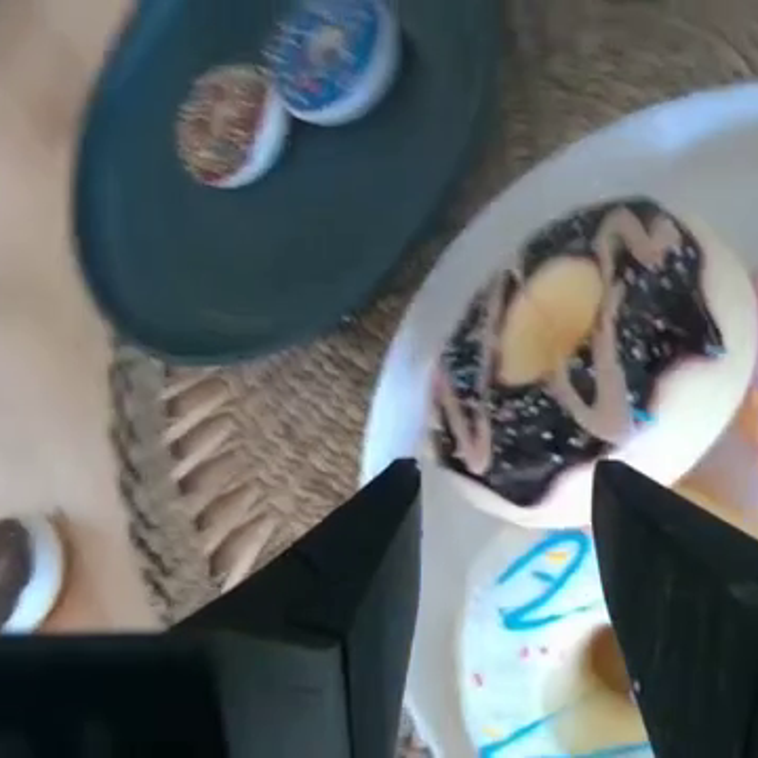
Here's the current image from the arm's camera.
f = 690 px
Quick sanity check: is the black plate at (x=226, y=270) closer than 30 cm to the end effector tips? yes
